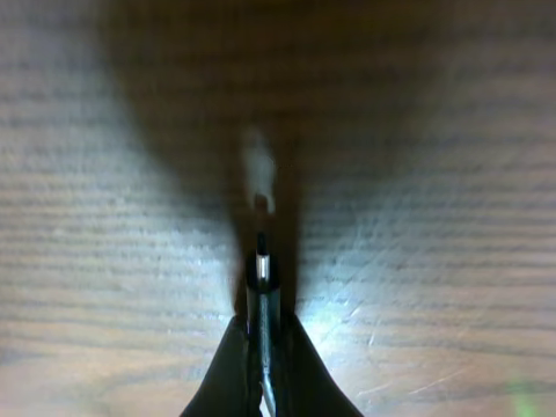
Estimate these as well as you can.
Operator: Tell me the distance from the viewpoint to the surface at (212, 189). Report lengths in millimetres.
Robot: 67 mm or so.
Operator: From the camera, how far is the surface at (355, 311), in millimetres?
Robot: It's about 92 mm away.
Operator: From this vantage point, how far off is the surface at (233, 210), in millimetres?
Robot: The surface at (233, 210) sits about 71 mm away.
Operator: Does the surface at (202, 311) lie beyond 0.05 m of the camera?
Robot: Yep.
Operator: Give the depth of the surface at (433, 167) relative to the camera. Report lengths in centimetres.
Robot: 6.3 cm or so.
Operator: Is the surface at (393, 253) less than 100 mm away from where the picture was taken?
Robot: Yep.
